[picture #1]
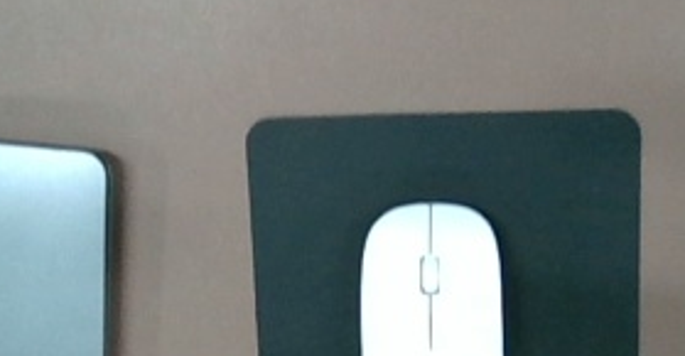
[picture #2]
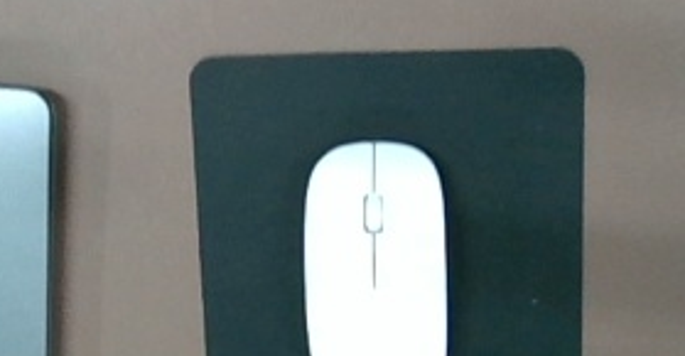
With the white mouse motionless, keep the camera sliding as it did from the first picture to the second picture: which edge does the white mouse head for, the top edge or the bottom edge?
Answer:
The top edge.
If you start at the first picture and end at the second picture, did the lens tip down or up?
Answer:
Down.
